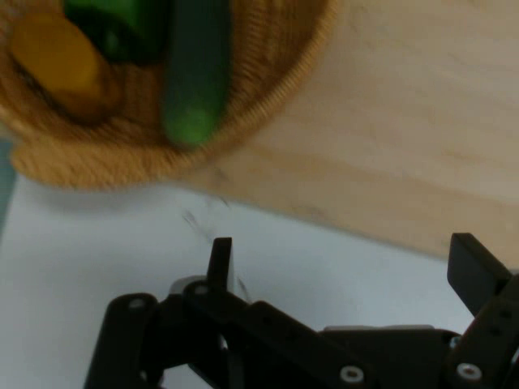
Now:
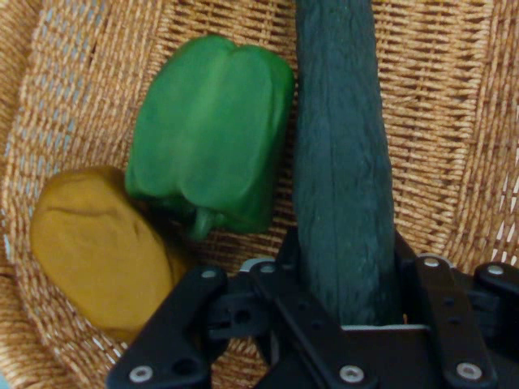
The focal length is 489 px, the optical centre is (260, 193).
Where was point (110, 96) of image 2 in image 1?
out of view
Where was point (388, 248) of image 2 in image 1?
[216, 0]
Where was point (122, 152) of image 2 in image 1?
hidden
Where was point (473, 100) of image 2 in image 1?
out of view
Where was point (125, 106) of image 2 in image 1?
out of view
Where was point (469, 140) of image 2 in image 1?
out of view
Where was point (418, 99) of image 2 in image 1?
out of view
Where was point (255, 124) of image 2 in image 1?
out of view
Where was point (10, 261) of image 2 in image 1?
out of view
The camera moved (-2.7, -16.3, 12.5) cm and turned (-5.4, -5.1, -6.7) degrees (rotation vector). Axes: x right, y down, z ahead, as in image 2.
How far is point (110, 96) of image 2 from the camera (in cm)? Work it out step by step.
In image 1: out of view, so can't triangulate
Estimated depth ≈ 26.8 cm
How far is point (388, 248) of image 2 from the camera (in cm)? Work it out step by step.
In image 1: (216, 0)
Lens distortion: small
Without the rotation = (216, 0) rotated by (5.4, 5.1, 6.7) degrees = (285, -56)
Parallax in y = -56 − 248 = -304 px
Pixels from centre = -56 − 193 = -249 px
Depth = (focal length × move down − pixels from centre × move ahead) ÷ parallax = (489 × (-16.3) − (-249) × 12.5) ÷ (-304) = (-7970.7 − (-3112.5)) ÷ (-304) = -4858.2 ÷ (-304) = 16.0 cm
